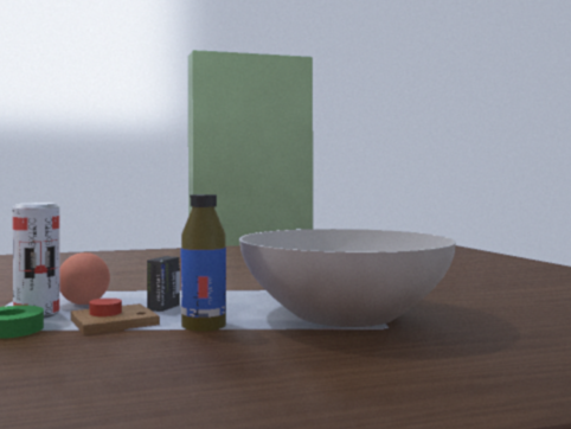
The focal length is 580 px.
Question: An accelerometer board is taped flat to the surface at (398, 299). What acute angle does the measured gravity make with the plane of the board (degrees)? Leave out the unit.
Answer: 42

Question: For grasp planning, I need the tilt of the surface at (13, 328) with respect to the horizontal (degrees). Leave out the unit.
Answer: 90

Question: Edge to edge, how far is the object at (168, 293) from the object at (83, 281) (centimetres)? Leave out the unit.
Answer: 6.2

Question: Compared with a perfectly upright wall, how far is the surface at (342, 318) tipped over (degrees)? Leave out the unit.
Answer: 51

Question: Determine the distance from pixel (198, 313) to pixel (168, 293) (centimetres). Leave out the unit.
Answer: 11.1

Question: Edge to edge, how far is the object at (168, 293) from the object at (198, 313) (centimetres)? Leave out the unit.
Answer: 5.9

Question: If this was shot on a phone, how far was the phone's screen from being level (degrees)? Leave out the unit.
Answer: 86

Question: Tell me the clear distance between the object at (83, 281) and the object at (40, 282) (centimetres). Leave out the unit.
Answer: 1.0

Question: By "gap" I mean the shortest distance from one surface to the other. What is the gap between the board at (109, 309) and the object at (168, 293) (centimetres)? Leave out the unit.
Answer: 1.1

